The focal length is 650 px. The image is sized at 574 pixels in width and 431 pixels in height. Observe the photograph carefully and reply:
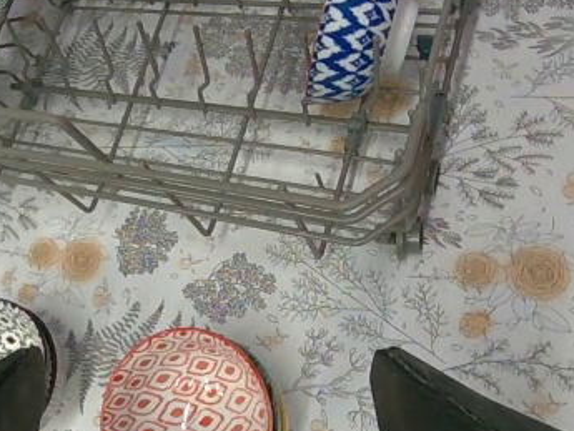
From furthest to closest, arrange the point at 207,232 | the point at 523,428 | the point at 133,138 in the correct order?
the point at 133,138 > the point at 207,232 > the point at 523,428

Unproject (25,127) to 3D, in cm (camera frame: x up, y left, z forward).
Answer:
(8.6, 25.3, 61.6)

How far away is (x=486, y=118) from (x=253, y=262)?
0.207 metres

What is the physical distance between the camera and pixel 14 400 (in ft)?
0.389

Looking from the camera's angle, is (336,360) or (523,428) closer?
(523,428)

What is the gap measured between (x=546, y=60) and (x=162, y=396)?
15.00 inches

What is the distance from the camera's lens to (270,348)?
48.4 cm

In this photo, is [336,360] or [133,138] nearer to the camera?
[336,360]

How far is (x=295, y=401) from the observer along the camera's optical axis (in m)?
0.464

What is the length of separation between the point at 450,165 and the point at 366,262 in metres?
0.097

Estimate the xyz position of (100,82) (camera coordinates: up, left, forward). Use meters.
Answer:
(0.126, 0.178, 0.617)

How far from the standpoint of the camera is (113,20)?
2.108ft

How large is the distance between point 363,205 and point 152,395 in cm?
19.7

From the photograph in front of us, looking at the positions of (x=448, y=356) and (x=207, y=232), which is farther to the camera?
(x=207, y=232)

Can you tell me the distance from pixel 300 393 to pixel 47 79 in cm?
39.5

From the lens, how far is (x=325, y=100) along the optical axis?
1.545ft

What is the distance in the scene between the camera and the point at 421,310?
473 mm

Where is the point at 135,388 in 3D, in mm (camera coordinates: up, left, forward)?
(-116, 102, 422)

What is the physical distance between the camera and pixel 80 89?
0.618m

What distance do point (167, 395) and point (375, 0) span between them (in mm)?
290

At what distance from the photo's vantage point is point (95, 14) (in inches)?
25.59

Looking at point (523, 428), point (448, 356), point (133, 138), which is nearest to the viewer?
point (523, 428)

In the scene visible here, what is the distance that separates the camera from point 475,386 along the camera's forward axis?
1.461 ft
